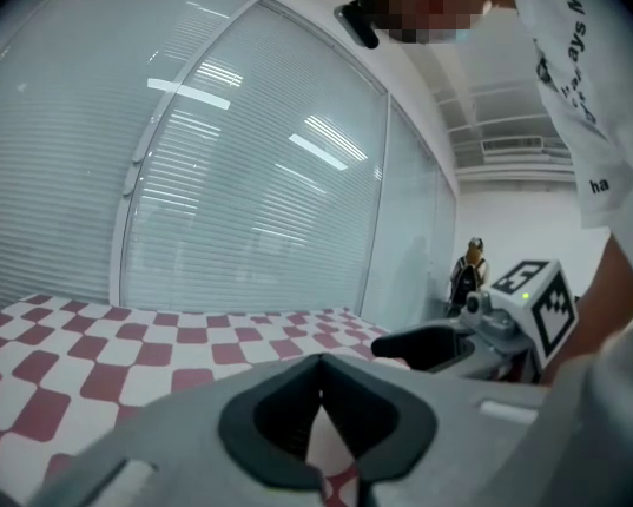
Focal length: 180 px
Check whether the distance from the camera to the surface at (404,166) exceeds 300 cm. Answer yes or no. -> No
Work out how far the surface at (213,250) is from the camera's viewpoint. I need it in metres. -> ~0.522 m
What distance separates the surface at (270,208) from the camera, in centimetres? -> ~63.9 cm
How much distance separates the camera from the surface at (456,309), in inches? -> ~63.1 in
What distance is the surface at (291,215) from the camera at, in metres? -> ~0.695 m
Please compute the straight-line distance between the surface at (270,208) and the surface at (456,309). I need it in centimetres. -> ~209.9 cm
